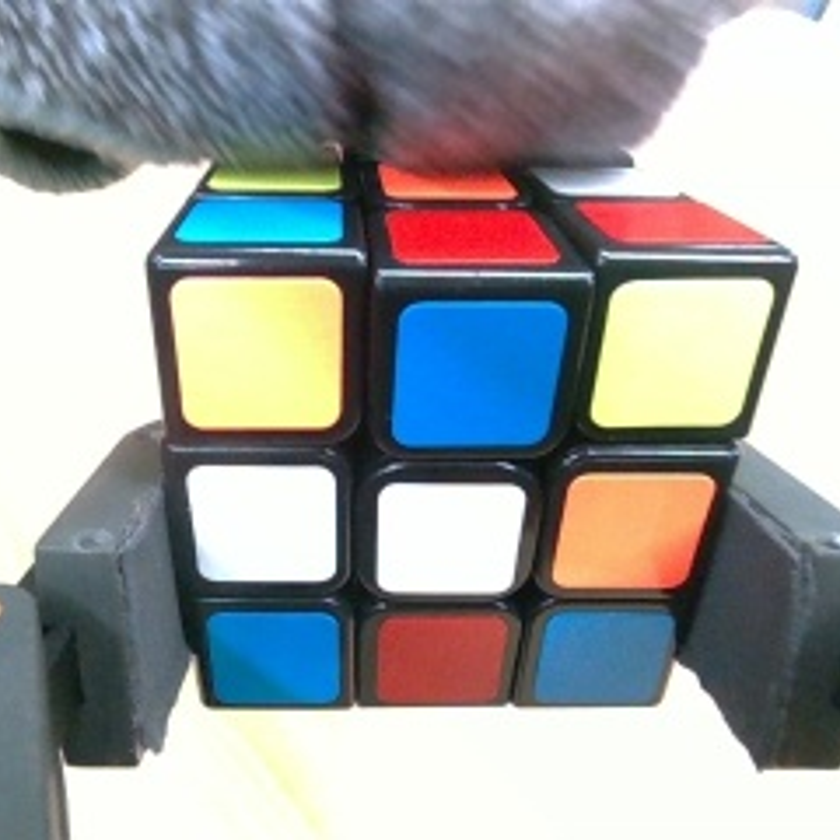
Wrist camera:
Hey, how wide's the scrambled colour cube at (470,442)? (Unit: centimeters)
Looks like 5.6 centimeters.
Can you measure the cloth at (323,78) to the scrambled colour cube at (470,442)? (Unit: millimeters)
My estimate is 51 millimeters.
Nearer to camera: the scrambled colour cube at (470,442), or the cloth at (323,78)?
The scrambled colour cube is in front.
